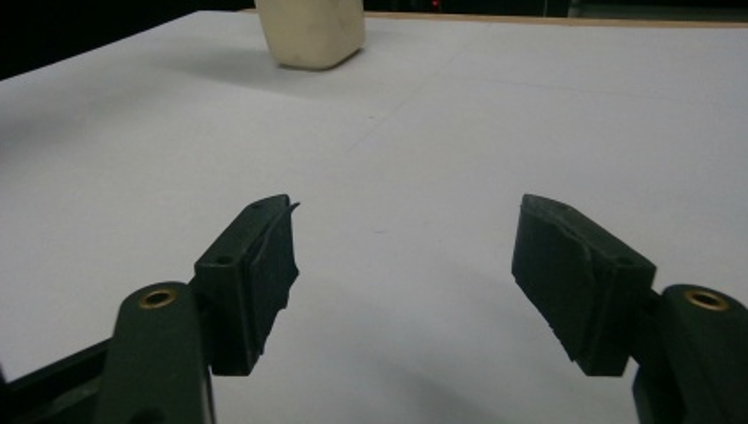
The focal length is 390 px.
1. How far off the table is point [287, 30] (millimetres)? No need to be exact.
It's 38 mm up.
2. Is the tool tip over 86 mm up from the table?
No.
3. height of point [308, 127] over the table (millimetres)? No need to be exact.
It's 0 mm up.
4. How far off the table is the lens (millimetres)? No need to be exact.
The camera is at 131 mm.
